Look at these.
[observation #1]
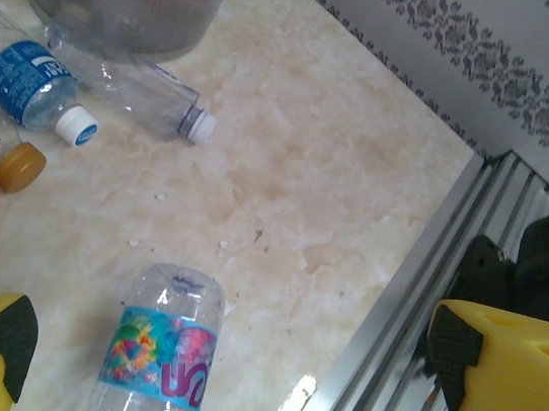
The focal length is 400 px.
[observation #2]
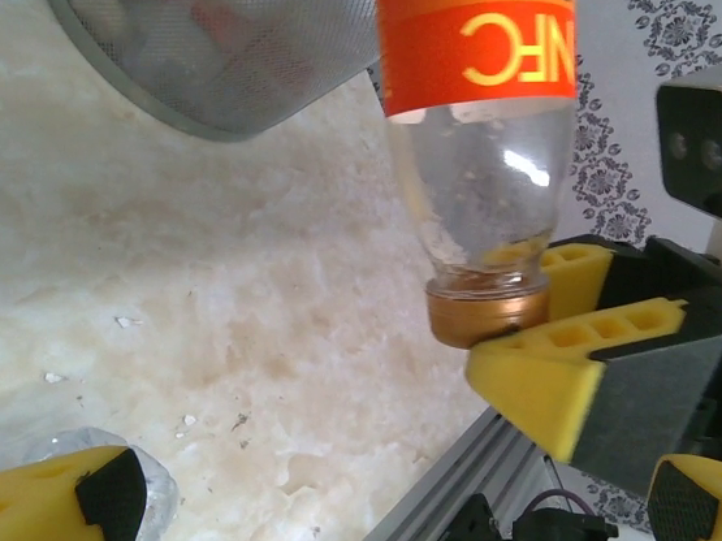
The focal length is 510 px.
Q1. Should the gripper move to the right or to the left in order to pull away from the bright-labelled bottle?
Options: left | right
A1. left

